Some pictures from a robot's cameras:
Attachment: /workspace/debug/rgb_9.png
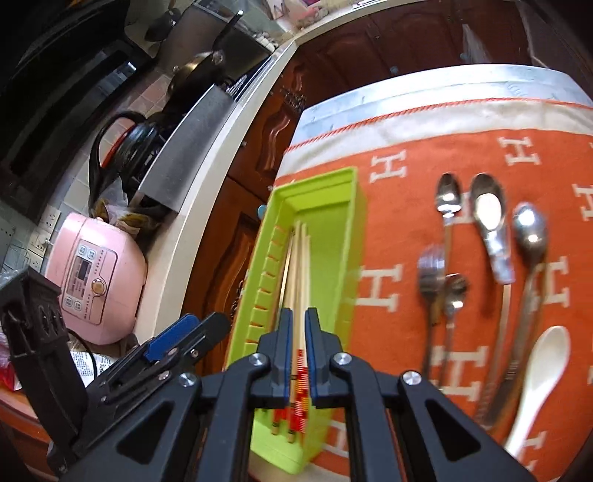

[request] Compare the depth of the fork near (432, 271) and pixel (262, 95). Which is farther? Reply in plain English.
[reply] In terms of distance to the camera, between the fork near (432, 271) and pixel (262, 95) the larger belongs to pixel (262, 95).
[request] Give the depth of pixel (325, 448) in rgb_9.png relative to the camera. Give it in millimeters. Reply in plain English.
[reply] Pixel (325, 448) in rgb_9.png lies at roughly 159 mm from the camera.
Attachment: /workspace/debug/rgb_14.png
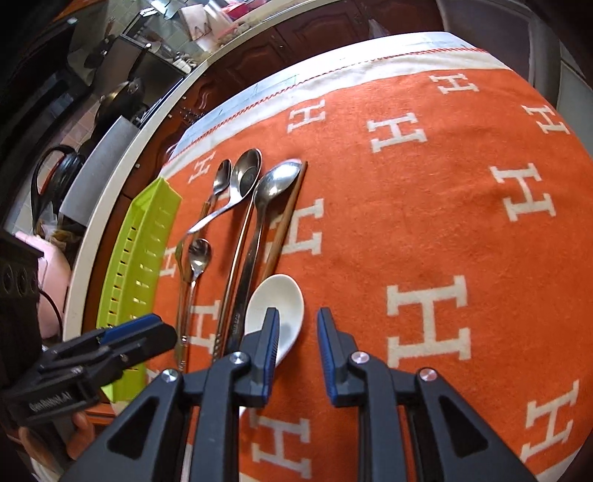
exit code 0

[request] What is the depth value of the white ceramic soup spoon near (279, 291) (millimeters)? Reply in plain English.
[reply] The white ceramic soup spoon near (279, 291) sits 139 mm from the camera.
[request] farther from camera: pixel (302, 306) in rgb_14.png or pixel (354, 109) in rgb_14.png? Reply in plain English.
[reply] In terms of distance to the camera, between pixel (302, 306) in rgb_14.png and pixel (354, 109) in rgb_14.png the larger belongs to pixel (354, 109) in rgb_14.png.
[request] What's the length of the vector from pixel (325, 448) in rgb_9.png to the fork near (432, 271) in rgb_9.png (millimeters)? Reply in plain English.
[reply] Pixel (325, 448) in rgb_9.png and the fork near (432, 271) in rgb_9.png sit about 192 mm from each other.
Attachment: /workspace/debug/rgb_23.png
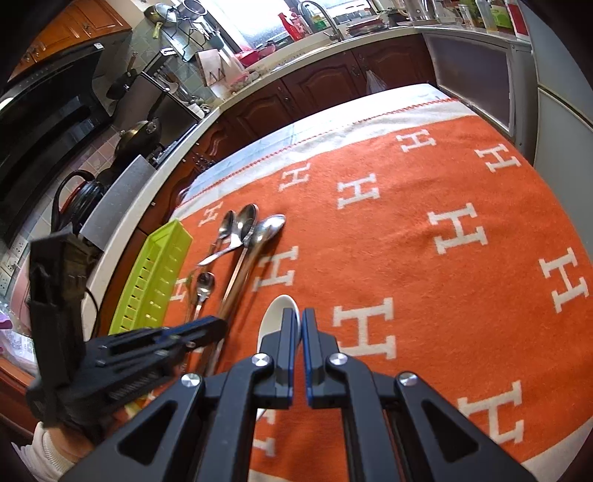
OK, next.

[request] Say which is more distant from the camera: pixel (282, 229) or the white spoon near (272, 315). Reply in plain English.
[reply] Of the two, pixel (282, 229) and the white spoon near (272, 315), the farther is pixel (282, 229).
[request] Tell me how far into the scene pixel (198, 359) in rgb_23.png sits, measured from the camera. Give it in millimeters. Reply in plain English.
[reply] The depth of pixel (198, 359) in rgb_23.png is 207 mm.
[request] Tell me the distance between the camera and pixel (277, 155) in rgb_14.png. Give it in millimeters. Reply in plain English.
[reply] In camera coordinates, pixel (277, 155) in rgb_14.png has a depth of 213 mm.
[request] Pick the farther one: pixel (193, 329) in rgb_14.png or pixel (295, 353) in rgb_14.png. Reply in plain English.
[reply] Out of pixel (193, 329) in rgb_14.png and pixel (295, 353) in rgb_14.png, the one further from the camera is pixel (193, 329) in rgb_14.png.
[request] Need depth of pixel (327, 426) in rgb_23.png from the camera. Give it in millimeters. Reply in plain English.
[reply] Measured from the camera, pixel (327, 426) in rgb_23.png is 120 mm away.
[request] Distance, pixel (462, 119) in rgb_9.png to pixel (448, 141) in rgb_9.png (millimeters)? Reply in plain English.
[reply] From pixel (462, 119) in rgb_9.png to pixel (448, 141) in rgb_9.png it is 52 mm.
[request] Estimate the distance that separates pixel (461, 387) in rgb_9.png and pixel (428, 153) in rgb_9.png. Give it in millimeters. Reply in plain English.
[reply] A string stretched from pixel (461, 387) in rgb_9.png to pixel (428, 153) in rgb_9.png would measure 244 mm.
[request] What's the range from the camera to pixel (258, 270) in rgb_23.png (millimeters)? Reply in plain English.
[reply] The image puts pixel (258, 270) in rgb_23.png at a depth of 237 mm.
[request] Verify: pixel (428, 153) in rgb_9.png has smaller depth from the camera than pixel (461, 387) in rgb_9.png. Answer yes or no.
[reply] no
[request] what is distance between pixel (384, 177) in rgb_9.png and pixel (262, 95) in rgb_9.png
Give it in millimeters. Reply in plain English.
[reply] As the crow flies, pixel (384, 177) in rgb_9.png to pixel (262, 95) in rgb_9.png is 438 mm.
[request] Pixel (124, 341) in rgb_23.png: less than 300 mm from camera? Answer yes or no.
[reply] yes
